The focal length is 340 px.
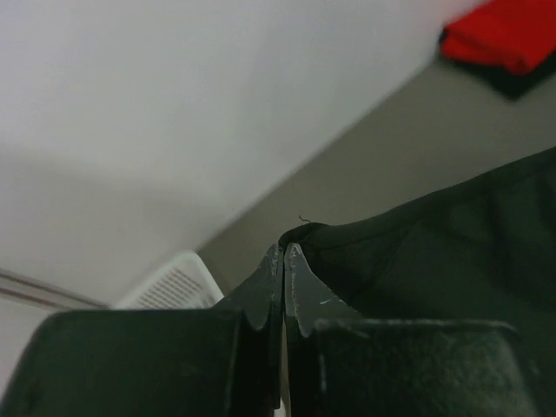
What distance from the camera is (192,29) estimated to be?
473 mm

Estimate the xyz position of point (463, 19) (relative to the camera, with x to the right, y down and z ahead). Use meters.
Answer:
(0.397, -0.416, 0.736)

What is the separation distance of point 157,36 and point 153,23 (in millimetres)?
17

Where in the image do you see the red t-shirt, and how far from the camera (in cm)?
(507, 35), 66.5 cm

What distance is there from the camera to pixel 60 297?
1.998ft

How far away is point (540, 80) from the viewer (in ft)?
2.154

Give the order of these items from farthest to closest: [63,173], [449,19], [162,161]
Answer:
[449,19]
[162,161]
[63,173]

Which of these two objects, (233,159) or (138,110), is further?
(233,159)

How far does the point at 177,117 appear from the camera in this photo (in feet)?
1.780

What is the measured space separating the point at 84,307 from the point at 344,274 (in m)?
0.616

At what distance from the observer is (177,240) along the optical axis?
710mm

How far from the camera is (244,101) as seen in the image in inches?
23.25

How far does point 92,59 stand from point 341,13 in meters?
0.408

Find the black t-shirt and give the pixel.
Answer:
(417, 261)

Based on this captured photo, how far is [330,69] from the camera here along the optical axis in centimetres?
64.9

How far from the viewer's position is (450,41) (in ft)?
2.433

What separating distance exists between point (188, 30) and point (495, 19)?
63.7 centimetres

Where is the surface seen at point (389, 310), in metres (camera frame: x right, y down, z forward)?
(0.073, 0.069, 0.229)

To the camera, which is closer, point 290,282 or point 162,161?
point 290,282
